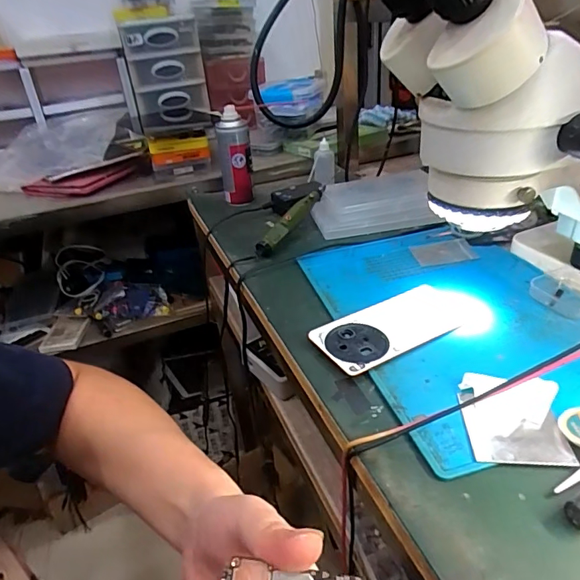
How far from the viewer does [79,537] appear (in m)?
1.102

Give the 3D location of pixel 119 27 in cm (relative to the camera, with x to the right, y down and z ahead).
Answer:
(-36.4, -56.0, 98.2)

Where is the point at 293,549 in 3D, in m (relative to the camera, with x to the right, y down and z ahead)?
(0.001, 0.103, 0.183)

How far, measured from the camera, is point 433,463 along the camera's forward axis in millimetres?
326

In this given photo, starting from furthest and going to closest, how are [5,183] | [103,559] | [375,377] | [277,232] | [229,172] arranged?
[103,559] → [5,183] → [229,172] → [277,232] → [375,377]

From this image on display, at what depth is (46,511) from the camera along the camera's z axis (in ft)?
3.645

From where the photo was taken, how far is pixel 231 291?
2.399 feet

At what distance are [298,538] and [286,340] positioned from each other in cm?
28.1

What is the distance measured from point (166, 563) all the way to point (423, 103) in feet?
3.525

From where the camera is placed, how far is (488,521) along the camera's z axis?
0.290m

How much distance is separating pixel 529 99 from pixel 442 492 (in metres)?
0.269

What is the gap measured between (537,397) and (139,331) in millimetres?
772

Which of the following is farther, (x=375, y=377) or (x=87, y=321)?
(x=87, y=321)

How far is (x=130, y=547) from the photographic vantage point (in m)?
1.066

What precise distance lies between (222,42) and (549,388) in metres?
1.013

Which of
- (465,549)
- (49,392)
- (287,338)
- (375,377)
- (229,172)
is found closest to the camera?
(465,549)

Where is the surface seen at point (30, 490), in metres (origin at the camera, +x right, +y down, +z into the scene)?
(-0.623, 0.481, 1.105)

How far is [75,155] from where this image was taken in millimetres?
874

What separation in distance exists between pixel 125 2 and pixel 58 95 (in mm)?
310

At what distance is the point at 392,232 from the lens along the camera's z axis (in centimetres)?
64.3

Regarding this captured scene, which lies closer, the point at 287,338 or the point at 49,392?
the point at 49,392

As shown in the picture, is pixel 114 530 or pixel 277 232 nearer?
pixel 277 232

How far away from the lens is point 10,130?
1.008m
